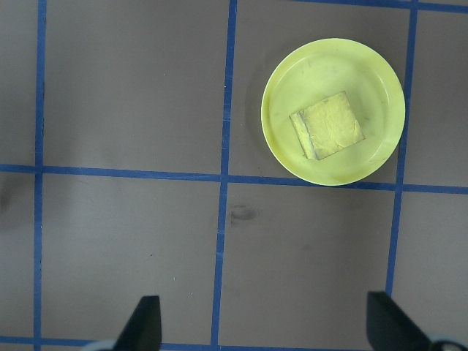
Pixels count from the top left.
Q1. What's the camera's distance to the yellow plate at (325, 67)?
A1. Approximately 0.443 m.

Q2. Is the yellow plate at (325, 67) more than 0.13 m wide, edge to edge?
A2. Yes.

